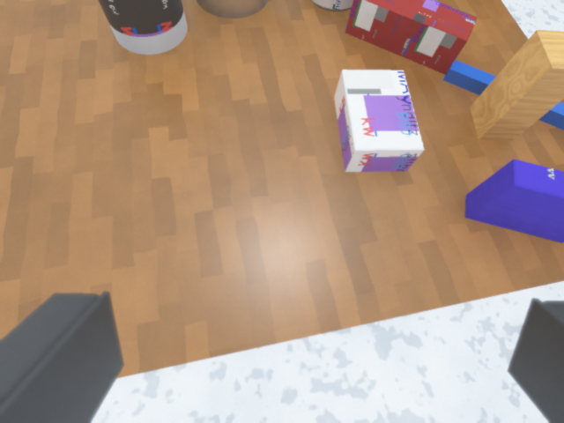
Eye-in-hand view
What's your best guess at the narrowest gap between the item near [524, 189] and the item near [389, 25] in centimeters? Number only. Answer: 10.7
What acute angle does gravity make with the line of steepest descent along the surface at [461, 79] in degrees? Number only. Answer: 1
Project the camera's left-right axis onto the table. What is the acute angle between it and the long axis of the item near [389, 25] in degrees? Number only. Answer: 28
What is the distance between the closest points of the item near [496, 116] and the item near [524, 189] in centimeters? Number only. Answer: 4.9
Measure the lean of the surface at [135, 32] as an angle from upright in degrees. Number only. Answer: 0
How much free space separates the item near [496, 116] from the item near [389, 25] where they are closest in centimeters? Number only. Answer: 3.5
